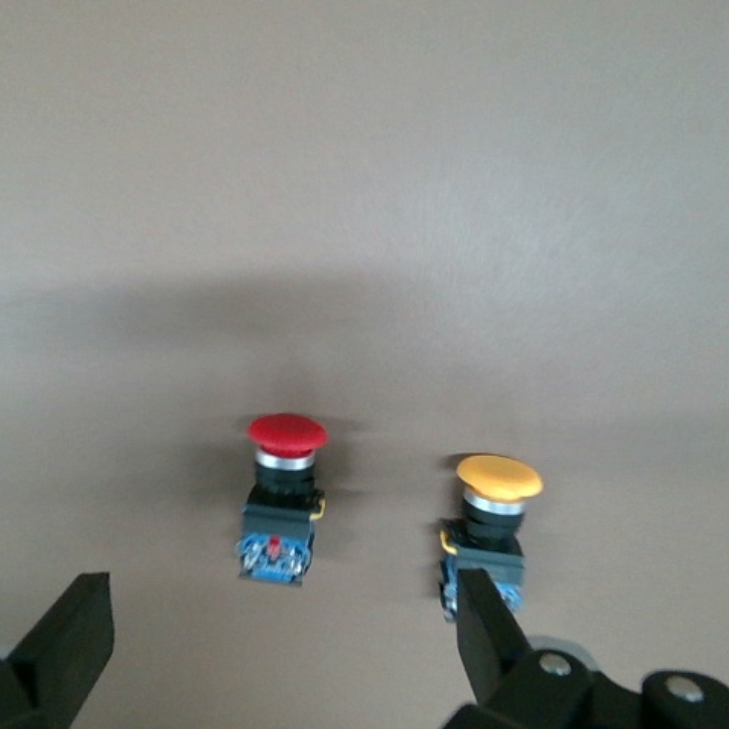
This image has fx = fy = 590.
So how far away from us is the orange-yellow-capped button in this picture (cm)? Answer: 27.2 cm.
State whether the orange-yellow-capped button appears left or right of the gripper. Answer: Right.
